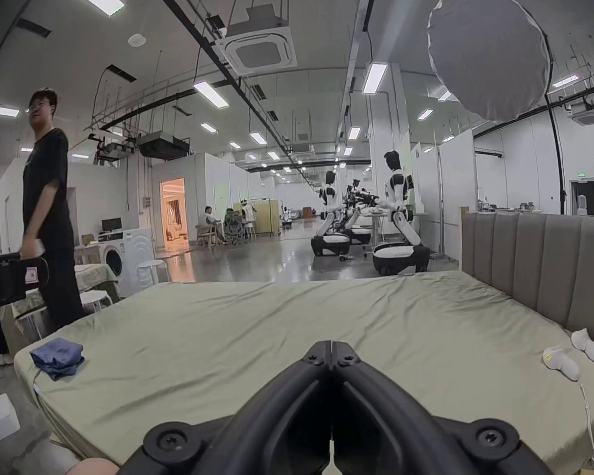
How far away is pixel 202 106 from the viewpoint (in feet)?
23.394

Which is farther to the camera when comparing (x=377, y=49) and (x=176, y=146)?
(x=176, y=146)

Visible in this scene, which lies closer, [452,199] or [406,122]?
[452,199]

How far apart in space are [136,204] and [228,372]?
8.361 m

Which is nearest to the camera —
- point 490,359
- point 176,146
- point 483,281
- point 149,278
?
point 490,359

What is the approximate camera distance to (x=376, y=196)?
2.564 metres

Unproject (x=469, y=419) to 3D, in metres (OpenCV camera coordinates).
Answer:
(0.299, 0.331, 0.247)

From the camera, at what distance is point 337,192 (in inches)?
188.05

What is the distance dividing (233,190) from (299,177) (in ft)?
7.960

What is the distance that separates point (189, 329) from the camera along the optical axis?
2.447ft

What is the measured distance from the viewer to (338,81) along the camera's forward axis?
6392mm

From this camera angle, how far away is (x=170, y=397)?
397 mm

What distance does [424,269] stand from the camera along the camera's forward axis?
2547 millimetres

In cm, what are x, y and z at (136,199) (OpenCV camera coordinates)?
(-552.6, -133.1, 675.5)

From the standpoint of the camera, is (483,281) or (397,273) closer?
(483,281)

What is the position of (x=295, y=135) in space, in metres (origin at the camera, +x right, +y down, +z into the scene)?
(-0.137, -4.071, 8.796)

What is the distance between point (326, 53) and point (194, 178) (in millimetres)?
5576

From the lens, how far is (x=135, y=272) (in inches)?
98.01

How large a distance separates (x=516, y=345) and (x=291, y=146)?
892.3cm

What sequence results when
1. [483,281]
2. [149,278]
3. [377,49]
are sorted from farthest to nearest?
[377,49] → [149,278] → [483,281]

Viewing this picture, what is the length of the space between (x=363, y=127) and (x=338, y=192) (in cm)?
405.3

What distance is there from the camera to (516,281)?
0.614 metres

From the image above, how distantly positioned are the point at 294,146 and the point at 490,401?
29.557 ft
